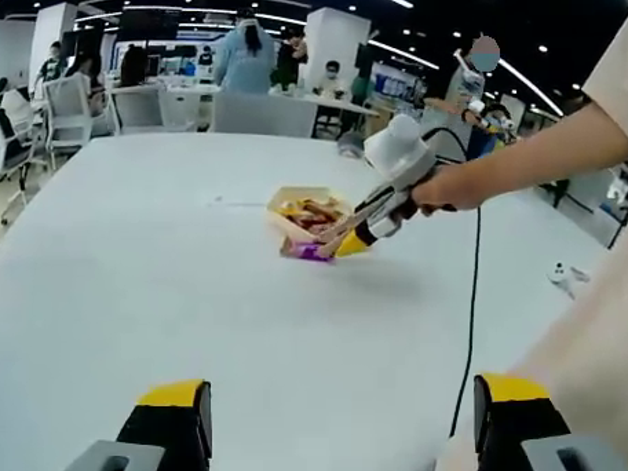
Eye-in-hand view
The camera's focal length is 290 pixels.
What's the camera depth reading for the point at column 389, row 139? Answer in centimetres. 31.6 cm.
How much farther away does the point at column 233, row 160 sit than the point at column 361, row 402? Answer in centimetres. 53.3 cm.
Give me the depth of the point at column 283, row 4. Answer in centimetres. 476.6 cm.
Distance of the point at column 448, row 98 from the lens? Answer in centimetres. 133.0 cm.
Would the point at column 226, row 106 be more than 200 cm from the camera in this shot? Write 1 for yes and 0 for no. 0
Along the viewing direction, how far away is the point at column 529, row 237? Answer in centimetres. 77.8 cm.
